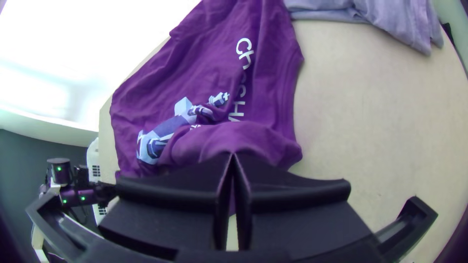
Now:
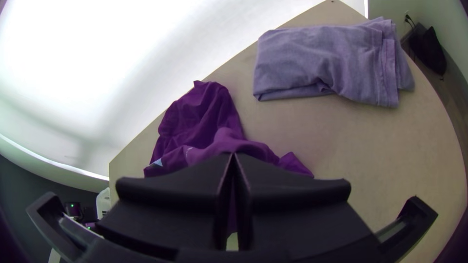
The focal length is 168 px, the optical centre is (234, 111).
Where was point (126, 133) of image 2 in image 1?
[118, 72]
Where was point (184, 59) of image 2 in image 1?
out of view
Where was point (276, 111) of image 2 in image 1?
[300, 31]
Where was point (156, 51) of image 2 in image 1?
out of view
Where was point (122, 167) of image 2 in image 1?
hidden
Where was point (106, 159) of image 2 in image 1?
[96, 105]
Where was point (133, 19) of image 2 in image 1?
out of view
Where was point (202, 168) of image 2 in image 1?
on the gripper
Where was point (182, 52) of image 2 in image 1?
out of view
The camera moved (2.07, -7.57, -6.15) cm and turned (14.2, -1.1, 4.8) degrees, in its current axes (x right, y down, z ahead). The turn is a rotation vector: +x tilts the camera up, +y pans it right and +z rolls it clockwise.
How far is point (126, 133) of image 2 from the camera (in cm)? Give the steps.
In image 1: (118, 72)
Lens distortion: too large to triangulate
Estimated depth ≈ 61.2 cm
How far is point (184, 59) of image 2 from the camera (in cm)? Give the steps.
In image 1: out of view, so can't triangulate
Estimated depth ≈ 44.9 cm
